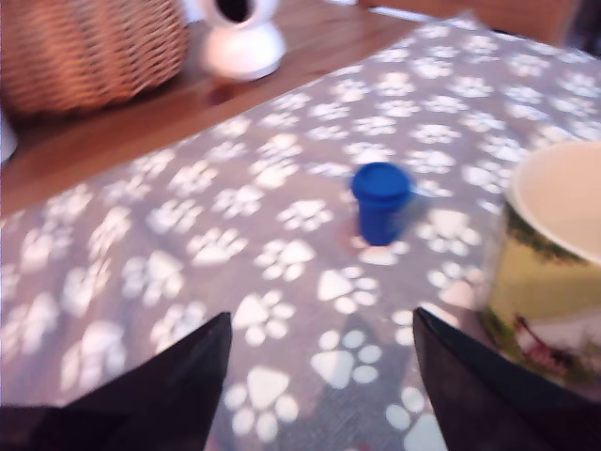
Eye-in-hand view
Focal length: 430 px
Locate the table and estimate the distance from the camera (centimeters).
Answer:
column 142, row 273, 25.7 cm
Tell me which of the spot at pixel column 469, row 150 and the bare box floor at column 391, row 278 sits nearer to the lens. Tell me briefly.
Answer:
I don't see the bare box floor anywhere in the frame.
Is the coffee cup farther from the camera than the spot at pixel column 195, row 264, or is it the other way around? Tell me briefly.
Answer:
The spot at pixel column 195, row 264.
